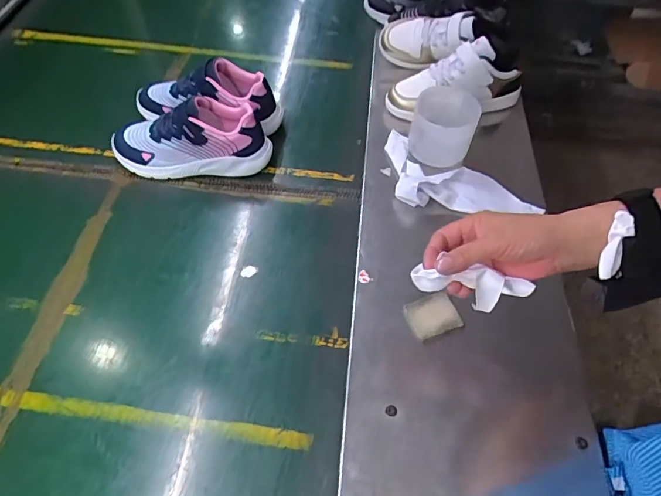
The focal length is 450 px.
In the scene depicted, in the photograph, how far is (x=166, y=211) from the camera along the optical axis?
66.2 centimetres

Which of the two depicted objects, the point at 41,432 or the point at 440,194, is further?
the point at 440,194

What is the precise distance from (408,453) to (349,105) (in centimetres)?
56.9

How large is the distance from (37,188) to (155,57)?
0.346 metres

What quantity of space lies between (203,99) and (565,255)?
512 mm

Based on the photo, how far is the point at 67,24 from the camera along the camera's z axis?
1059 millimetres

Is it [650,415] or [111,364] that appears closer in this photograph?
[111,364]

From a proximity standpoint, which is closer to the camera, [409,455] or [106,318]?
[409,455]

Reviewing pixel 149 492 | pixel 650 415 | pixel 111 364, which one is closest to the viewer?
pixel 149 492

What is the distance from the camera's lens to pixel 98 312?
0.574 m

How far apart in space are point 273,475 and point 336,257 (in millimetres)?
263

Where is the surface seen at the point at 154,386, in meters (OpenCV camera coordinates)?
(-0.204, 0.161, 0.526)

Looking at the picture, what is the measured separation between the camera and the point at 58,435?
48.8 centimetres

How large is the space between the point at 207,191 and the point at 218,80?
0.166 metres

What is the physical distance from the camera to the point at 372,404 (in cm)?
48.6

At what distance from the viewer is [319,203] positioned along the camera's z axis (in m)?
0.678

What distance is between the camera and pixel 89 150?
723mm

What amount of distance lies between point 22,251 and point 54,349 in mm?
163

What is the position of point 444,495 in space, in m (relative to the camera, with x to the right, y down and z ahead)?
(0.112, 0.243, 0.444)

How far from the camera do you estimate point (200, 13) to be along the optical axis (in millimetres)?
1052

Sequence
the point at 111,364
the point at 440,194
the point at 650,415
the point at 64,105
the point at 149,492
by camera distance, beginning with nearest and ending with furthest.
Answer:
1. the point at 149,492
2. the point at 111,364
3. the point at 440,194
4. the point at 64,105
5. the point at 650,415

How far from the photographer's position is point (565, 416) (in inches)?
24.28

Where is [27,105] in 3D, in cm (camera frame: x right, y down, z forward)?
(-56.2, -26.4, 83.9)
